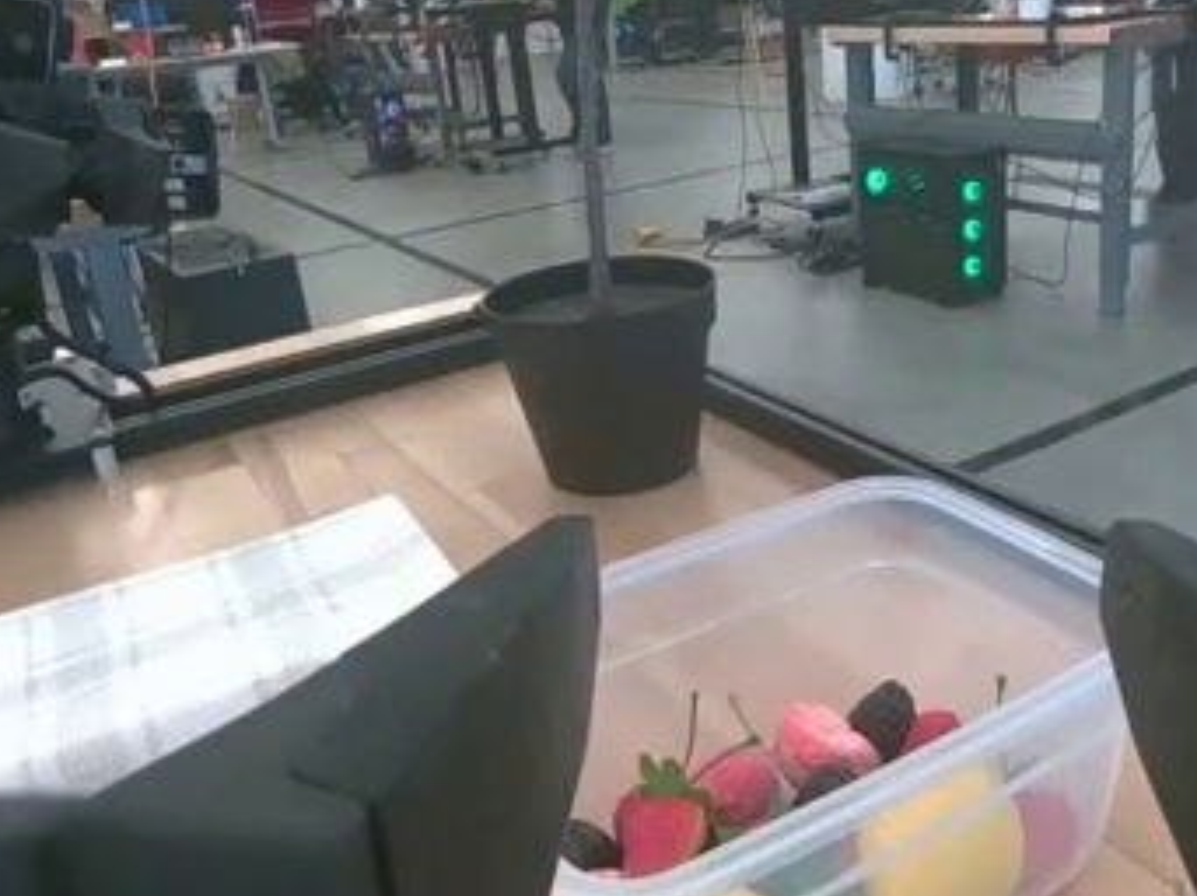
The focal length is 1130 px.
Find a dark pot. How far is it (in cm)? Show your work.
Position in the image: (607, 369)
Edges: (516, 388), (703, 365)
Apparent size = √((703 - 516)² + (388 - 365)²) = 188 px
Real size ≈ 9.6 cm
Depth = focal length × real size / apparent size = 1130 × 9.6 / 188 = 57.7 cm
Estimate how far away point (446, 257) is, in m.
4.33
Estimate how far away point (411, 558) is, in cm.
48.3
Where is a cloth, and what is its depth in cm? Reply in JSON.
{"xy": [40, 701], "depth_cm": 41.2}
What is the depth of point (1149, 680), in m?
0.09
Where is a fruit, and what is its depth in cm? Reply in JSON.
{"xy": [880, 715], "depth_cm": 36.7}
